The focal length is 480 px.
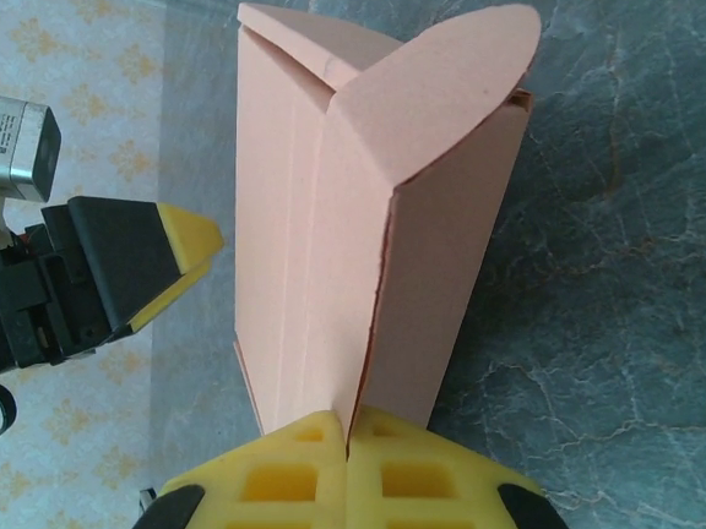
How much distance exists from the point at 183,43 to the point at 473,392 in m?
0.546

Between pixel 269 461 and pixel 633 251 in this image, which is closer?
pixel 269 461

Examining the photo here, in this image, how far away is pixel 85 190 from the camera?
626 mm

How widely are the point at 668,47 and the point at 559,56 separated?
0.030m

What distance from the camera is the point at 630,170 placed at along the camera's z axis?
11.7 centimetres

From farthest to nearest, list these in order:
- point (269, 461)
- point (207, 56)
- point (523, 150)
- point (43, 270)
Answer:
point (207, 56) → point (43, 270) → point (523, 150) → point (269, 461)

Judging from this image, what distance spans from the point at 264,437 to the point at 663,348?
0.092 m

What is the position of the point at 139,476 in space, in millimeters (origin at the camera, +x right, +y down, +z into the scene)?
(-290, 288, 650)

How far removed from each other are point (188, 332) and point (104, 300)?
0.282 m

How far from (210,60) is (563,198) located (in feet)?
1.335

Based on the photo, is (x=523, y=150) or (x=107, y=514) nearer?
(x=523, y=150)

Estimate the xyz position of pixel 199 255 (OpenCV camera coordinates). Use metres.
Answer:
(-0.073, -0.004, 0.225)

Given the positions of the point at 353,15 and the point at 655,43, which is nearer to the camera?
the point at 655,43

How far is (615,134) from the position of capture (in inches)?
4.72

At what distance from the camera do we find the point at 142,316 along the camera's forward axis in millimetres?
230

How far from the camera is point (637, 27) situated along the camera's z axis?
0.116m

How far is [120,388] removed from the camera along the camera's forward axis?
0.639 m

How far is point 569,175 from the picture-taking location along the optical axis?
131mm

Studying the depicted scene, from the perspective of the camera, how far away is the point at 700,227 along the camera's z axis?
0.104 metres

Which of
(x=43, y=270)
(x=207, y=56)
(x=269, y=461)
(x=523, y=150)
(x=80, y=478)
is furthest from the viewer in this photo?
(x=80, y=478)

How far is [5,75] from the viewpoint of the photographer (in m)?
0.584

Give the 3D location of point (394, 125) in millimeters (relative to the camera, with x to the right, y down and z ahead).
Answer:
(6, -21, 70)

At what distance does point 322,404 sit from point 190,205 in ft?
1.396
